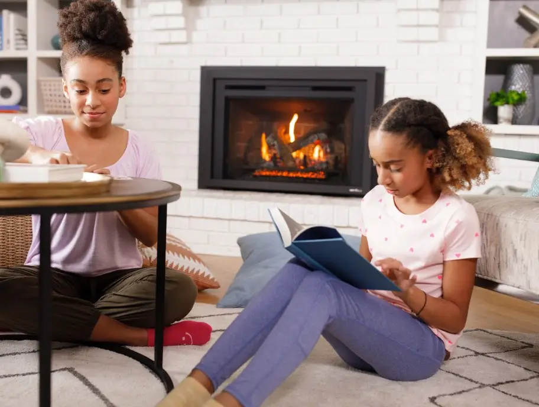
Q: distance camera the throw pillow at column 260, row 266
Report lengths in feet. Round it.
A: Around 11 ft.
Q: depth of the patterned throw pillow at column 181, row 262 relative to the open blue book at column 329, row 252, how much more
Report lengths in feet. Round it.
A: About 4 ft further away.
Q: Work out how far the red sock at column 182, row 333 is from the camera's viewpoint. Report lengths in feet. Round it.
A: It's roughly 9 ft from the lens.
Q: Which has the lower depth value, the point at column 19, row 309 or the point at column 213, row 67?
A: The point at column 19, row 309, I think.
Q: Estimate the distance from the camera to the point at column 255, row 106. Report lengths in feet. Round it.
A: Approximately 15 ft.
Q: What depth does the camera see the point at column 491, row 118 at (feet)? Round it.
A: Approximately 14 ft.
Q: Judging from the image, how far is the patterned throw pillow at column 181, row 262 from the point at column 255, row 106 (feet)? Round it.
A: 4 ft or so.
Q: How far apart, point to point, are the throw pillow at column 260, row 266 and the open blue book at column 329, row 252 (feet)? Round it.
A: ~4 ft
